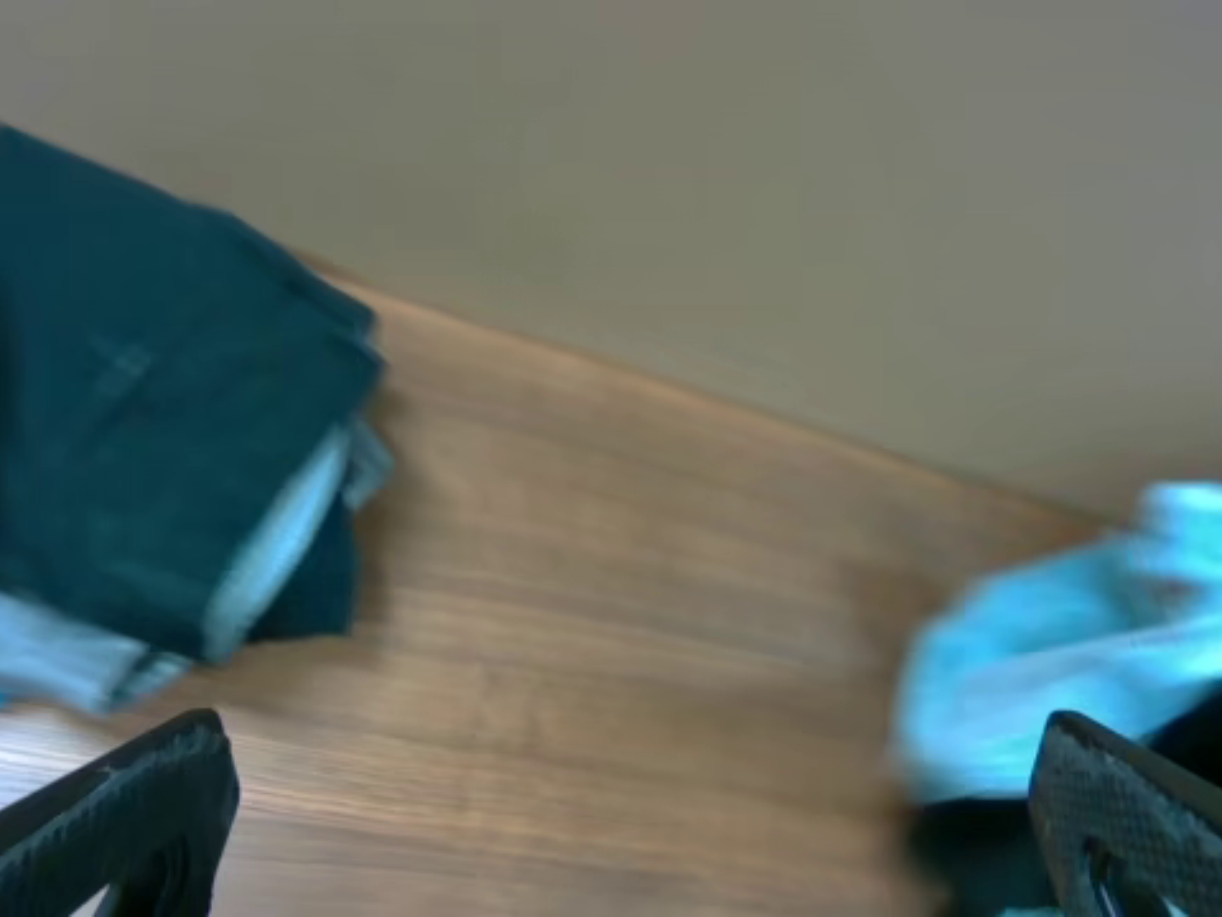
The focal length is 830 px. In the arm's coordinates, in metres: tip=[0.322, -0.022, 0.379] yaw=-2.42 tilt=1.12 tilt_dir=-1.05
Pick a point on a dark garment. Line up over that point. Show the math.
Dark garment: pixel (98, 365)
Spot straight below the gripper: below the picture
Error right in the picture: about -0.165 m
Error up in the picture: about 0.236 m
Picture right, in the arm's axes = (cos(yaw), sin(yaw)) = (cos(-2.42), sin(-2.42)) = (-0.751, -0.661)
Picture up, in the arm's axes = (-sin(yaw), cos(yaw)) = (0.661, -0.751)
Move = error right * picture right + error up * picture up = -0.165 * (-0.751, -0.661) + 0.236 * (0.661, -0.751) = (0.280, -0.068) m
Target = tip + move = (0.322, -0.022) + (0.280, -0.068) = (0.602, -0.090) m
Length of the move = sqrt(0.280^2 + (-0.068)^2) = 0.288 m
Lined up to begin with (within 0.02 m)? 0.288 >= 0.02, so no
